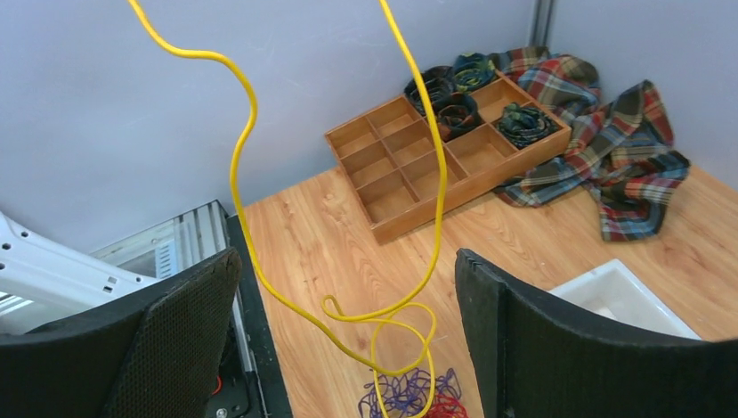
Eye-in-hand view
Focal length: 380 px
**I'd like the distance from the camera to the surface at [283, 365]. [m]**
0.525 m.

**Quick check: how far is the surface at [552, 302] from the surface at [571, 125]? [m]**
0.635 m.

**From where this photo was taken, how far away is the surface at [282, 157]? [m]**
0.750 m.

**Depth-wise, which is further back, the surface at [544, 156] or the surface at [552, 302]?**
The surface at [544, 156].

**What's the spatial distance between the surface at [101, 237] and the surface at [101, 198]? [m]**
0.098 m.

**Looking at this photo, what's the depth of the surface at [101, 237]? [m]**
0.714 m.

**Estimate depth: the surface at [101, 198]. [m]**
0.660 m.

